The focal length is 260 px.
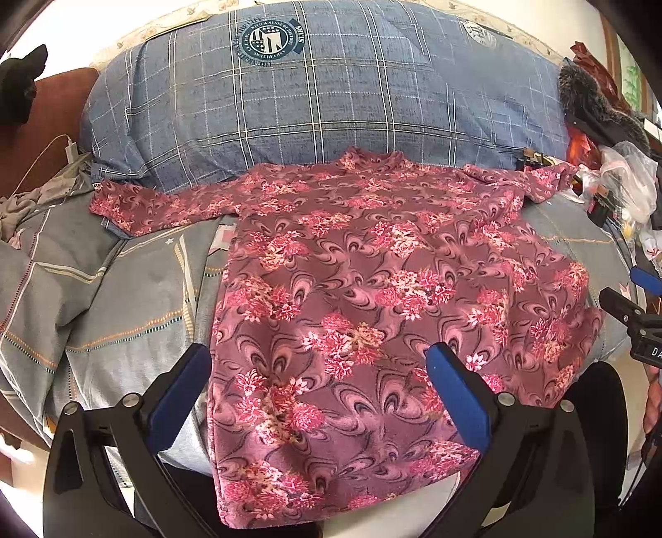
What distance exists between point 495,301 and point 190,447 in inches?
11.55

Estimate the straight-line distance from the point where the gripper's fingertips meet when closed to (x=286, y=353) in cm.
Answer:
7.6

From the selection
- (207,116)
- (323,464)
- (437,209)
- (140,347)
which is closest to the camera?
(323,464)

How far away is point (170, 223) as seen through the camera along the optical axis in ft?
1.274

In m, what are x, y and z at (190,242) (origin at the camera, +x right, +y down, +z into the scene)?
(-0.189, -0.043, 0.329)

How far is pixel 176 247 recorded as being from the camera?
331 millimetres

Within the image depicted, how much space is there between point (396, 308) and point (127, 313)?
0.314 m

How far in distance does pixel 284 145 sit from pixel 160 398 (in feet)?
1.639

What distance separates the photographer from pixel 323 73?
1.317 ft

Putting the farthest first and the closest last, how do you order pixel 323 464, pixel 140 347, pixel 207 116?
pixel 207 116
pixel 140 347
pixel 323 464

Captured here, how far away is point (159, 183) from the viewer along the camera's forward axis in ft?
1.506

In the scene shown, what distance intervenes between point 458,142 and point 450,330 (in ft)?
1.617

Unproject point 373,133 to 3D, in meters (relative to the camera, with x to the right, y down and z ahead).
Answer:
(0.107, -0.288, 0.463)

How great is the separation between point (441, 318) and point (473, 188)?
0.280 metres

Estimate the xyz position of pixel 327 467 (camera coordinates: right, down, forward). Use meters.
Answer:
(0.004, 0.137, 0.140)

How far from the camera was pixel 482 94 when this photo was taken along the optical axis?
1.339 ft

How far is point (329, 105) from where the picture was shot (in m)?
0.433

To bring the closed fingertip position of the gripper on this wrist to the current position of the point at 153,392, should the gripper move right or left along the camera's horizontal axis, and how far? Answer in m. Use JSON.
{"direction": "left", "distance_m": 0.055}

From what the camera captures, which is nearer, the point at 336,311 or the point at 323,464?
the point at 323,464

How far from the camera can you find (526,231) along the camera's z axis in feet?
0.850

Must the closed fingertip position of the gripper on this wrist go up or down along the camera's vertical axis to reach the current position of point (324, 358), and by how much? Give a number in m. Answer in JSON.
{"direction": "down", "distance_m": 0.032}

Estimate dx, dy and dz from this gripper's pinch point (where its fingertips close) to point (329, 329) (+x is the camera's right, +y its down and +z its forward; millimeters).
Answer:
(6, 12, 76)

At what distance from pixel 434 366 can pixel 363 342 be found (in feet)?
0.331

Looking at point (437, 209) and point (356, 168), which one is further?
point (356, 168)

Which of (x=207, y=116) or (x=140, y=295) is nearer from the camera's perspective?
(x=140, y=295)

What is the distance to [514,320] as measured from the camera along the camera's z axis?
0.614 ft

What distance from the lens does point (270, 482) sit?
0.129 meters
